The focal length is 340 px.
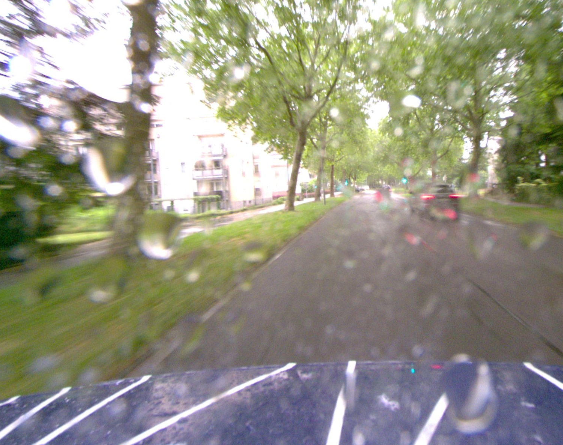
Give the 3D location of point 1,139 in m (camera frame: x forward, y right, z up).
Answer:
(13.14, -8.81, 2.81)

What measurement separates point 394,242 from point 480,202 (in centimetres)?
1506

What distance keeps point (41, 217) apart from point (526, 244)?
1538cm

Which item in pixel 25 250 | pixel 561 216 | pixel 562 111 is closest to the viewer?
pixel 561 216

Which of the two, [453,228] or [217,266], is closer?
[217,266]

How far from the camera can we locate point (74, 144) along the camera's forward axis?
44.3 ft

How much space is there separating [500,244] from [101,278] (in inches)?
342

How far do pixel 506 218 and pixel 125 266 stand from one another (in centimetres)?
1245

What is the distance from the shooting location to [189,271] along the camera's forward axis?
22.6 feet

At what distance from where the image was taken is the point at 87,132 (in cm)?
1338

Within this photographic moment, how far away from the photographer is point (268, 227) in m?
15.0

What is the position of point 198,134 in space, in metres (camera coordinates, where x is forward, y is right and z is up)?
(44.09, -9.57, 10.88)

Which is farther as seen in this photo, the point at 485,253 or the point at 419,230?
the point at 419,230

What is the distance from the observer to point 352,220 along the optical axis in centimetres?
1638

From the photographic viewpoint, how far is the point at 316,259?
8.15 m

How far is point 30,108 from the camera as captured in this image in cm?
1223

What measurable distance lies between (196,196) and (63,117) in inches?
982

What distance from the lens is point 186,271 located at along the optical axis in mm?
7258

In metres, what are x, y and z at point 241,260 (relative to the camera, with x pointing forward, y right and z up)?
(7.76, -0.75, -0.79)

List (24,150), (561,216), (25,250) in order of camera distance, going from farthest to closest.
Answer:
(24,150) > (25,250) > (561,216)

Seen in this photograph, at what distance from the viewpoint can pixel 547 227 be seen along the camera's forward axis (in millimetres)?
9129

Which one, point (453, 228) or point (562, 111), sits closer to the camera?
point (453, 228)

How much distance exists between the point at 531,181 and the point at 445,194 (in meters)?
21.2
